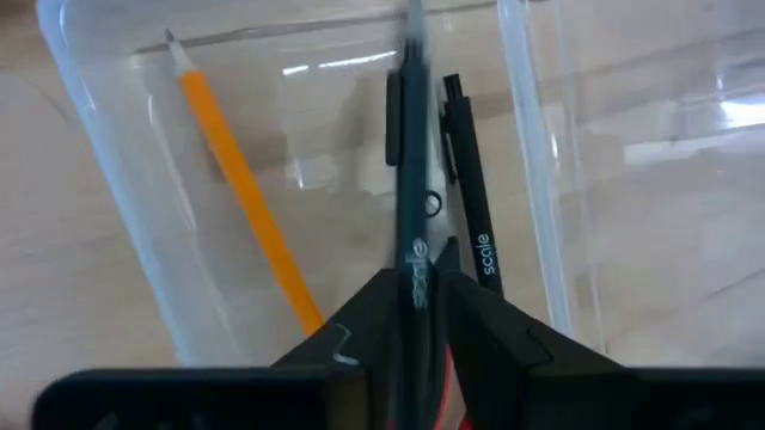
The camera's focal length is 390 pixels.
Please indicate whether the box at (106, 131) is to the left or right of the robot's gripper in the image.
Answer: Left
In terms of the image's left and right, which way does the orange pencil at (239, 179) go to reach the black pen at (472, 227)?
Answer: Right
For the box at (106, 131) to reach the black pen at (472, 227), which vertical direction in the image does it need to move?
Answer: Down
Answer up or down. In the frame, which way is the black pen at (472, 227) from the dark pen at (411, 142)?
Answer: Down
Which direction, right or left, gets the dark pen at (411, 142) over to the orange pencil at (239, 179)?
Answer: Left
